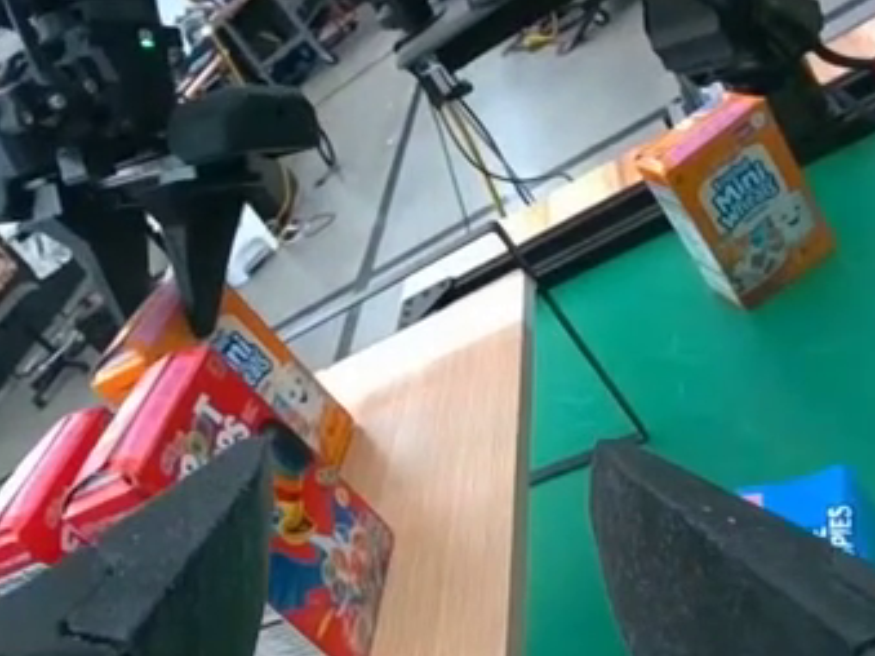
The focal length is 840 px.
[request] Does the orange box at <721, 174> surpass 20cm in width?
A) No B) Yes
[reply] A) No
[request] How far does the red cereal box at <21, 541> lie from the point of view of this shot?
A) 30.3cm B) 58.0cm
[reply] A) 30.3cm
